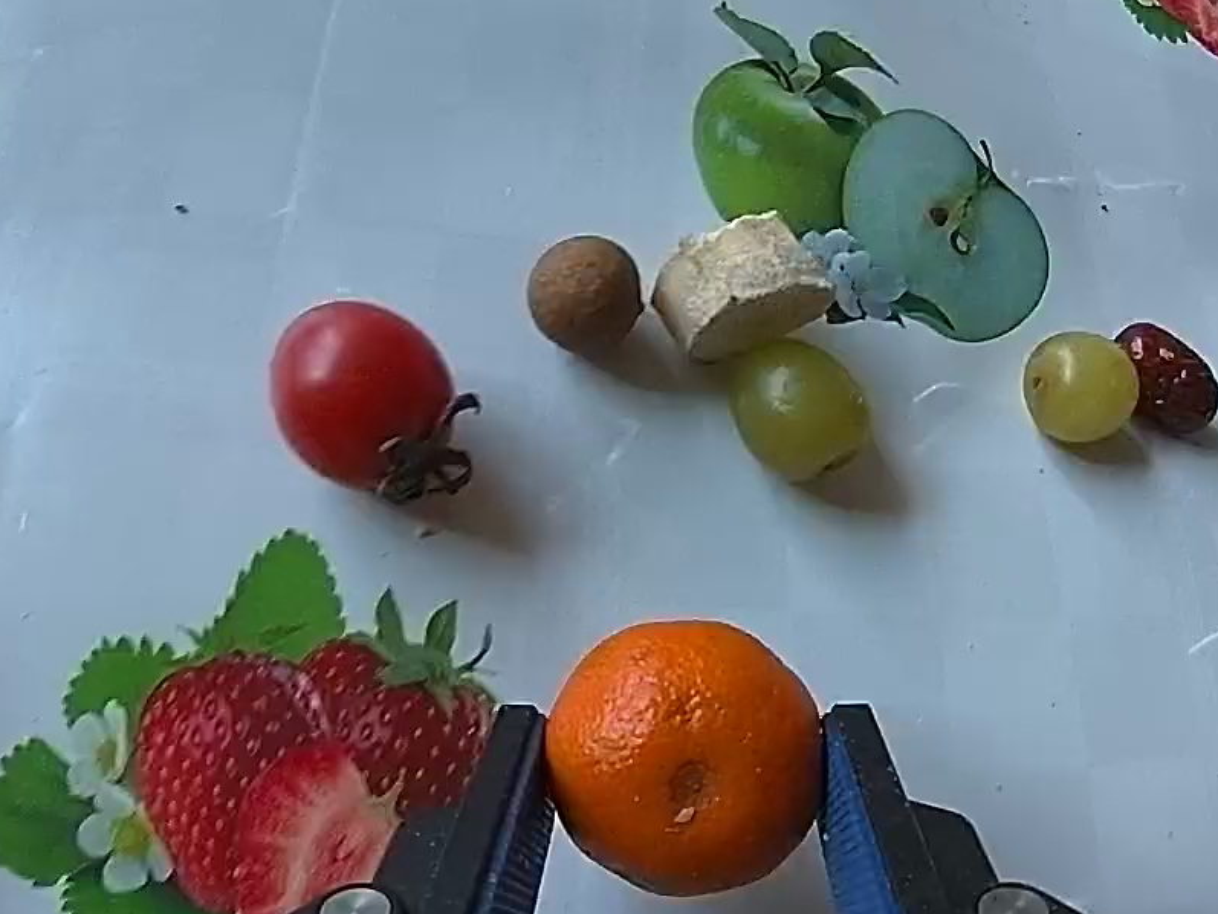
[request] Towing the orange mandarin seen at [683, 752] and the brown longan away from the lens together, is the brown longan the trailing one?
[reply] No.
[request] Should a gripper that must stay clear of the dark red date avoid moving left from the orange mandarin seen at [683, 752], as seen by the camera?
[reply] No.
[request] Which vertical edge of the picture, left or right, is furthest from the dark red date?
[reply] Left.
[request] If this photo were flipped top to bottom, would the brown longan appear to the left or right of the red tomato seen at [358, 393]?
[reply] Right.
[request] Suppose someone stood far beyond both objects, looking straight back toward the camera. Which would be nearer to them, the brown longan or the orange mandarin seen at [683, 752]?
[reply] The brown longan.
